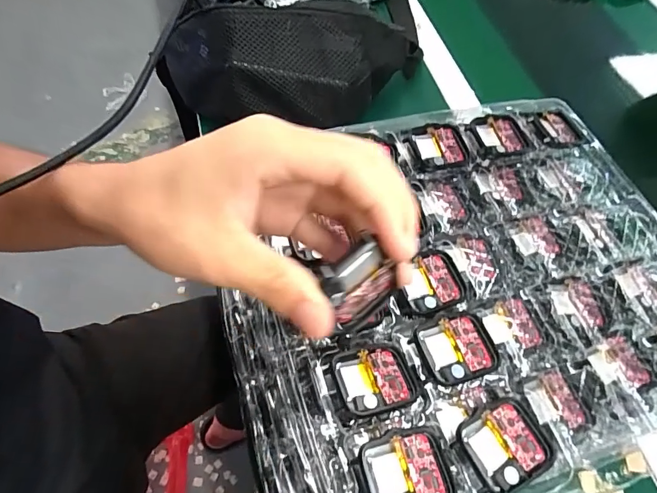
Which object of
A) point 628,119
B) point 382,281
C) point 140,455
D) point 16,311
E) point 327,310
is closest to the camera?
point 327,310

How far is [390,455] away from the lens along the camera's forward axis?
212 mm

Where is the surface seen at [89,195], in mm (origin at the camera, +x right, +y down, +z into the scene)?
(-116, -25, 201)

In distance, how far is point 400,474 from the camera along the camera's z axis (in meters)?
0.208

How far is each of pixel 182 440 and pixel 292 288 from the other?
0.938 metres

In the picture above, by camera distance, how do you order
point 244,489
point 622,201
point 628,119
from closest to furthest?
point 622,201 → point 244,489 → point 628,119

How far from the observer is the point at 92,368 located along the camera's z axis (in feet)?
1.529

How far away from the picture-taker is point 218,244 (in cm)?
17.2

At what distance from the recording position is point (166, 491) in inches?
35.46

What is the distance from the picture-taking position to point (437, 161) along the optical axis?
318 mm

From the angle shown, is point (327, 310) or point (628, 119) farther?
point (628, 119)

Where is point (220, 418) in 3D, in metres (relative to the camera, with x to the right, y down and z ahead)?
(-0.219, 0.348, 0.849)

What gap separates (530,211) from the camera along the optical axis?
0.318 metres

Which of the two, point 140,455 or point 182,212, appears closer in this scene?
point 182,212

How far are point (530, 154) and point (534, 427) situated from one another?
20.8 cm

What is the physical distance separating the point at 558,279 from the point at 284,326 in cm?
18.5

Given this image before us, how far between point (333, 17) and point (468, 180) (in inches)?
9.15

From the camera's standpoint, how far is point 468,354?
9.58 inches

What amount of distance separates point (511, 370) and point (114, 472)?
0.380 metres

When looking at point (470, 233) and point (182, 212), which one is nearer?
point (182, 212)

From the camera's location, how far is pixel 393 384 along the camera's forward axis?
23.2 cm

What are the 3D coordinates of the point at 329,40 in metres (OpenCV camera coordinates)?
(0.000, -0.213, 0.438)
